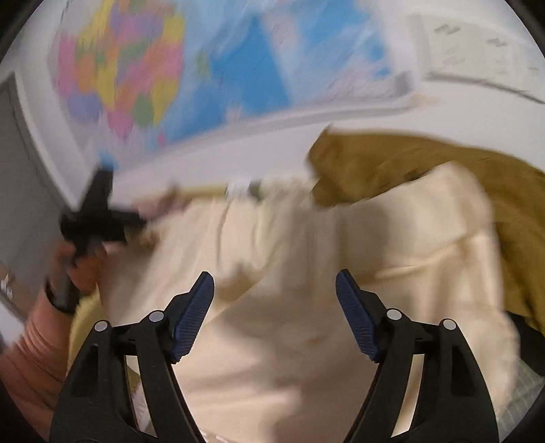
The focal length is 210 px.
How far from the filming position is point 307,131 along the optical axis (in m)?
0.256

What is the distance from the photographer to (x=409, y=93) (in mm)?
162

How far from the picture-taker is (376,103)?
0.623ft

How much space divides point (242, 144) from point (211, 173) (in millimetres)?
108

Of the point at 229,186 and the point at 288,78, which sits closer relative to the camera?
the point at 288,78

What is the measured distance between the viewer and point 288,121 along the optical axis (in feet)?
0.820

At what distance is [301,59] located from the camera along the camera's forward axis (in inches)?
7.09

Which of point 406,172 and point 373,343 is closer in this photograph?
point 373,343

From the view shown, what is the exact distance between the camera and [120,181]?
0.511 metres

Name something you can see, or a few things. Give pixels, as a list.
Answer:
- cream garment (307, 258)
- cream cloth (420, 221)

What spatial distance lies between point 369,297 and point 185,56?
35.1 centimetres

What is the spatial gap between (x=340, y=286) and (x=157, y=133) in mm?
413

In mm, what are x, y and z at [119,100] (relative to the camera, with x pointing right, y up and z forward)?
(-329, 260, 292)

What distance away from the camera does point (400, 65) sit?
13.8cm

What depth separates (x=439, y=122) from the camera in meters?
0.175

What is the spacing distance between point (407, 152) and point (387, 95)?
7.7cm

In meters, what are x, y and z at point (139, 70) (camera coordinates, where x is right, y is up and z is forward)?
(-0.240, 0.271, 0.235)

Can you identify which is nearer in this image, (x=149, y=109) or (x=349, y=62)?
(x=349, y=62)
